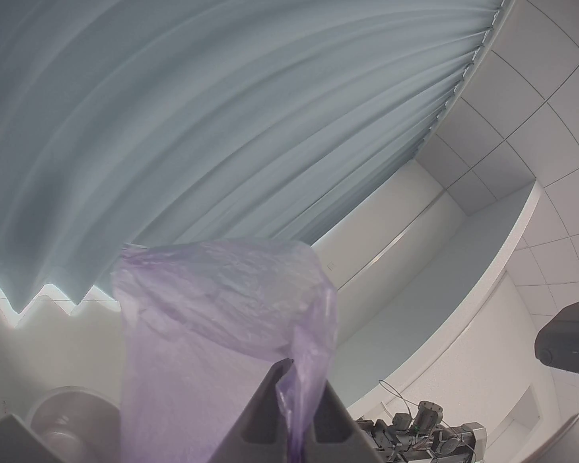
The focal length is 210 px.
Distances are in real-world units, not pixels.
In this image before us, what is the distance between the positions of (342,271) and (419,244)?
3.393 ft

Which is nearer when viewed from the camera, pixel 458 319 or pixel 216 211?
pixel 216 211

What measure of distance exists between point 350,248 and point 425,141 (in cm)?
160.6

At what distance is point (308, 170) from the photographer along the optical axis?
1011 mm

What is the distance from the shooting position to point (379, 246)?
7.556 feet

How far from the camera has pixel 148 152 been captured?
40.9 centimetres

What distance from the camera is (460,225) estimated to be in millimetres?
2235

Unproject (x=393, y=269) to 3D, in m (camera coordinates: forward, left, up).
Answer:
(2.235, -1.234, -0.423)

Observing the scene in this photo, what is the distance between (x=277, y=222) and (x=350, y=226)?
1.367m

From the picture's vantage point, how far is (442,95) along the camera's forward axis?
1.323 meters

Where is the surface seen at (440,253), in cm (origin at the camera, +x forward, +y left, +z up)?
(213.4, -182.1, -23.1)

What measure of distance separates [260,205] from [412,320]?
4.731 feet

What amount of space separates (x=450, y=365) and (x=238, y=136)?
2990mm

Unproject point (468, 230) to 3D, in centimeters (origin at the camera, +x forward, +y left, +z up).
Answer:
(188.8, -203.7, 6.9)

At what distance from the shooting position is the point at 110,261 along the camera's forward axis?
1.585 feet

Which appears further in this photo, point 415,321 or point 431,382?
point 431,382

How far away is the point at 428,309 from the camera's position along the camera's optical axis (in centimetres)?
132.2

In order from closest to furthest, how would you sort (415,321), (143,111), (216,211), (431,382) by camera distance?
(143,111) < (216,211) < (415,321) < (431,382)

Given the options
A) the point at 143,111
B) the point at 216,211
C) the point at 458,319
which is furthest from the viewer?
the point at 458,319

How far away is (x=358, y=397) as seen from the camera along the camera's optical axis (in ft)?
3.244

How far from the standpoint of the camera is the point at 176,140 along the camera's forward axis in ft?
1.457

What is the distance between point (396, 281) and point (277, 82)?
2357 mm
